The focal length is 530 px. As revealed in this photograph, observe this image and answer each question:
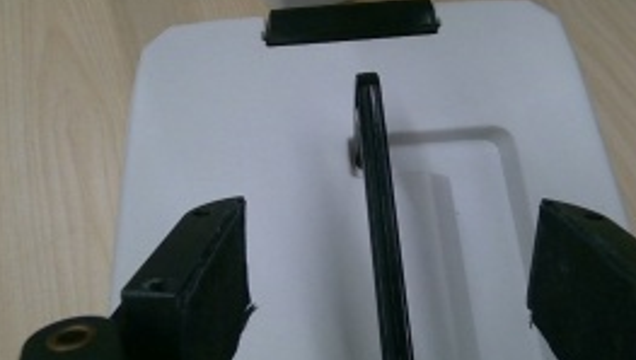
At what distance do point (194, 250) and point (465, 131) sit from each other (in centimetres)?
13.4

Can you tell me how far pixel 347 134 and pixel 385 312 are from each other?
0.081 m

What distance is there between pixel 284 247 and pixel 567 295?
10.4cm

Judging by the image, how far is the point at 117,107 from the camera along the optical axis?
237 millimetres

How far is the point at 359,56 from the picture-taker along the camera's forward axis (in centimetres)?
20.5

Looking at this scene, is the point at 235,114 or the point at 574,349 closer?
the point at 574,349

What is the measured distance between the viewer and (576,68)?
0.651 feet

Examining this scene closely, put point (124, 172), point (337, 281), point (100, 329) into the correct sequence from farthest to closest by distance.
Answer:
point (124, 172)
point (337, 281)
point (100, 329)

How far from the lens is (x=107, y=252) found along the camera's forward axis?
0.208 m

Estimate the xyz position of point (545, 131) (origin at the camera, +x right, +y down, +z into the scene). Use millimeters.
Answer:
(83, -18, 188)

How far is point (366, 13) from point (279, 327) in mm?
126

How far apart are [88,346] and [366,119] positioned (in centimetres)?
9.8

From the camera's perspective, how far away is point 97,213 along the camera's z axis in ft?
0.707

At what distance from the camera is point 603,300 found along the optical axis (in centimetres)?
7.7

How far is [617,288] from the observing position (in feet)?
0.241

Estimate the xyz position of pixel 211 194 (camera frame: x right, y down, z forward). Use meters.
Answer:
(-0.037, 0.005, 0.186)

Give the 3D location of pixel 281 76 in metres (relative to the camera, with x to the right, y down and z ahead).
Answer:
(-0.014, -0.040, 0.204)

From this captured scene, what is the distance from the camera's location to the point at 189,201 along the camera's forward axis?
18.5 cm

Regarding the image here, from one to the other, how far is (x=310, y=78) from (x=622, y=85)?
0.139 meters

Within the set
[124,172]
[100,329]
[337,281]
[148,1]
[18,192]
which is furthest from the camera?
[148,1]

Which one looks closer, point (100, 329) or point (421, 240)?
point (100, 329)

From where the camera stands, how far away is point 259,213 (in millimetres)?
182

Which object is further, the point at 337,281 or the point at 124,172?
the point at 124,172
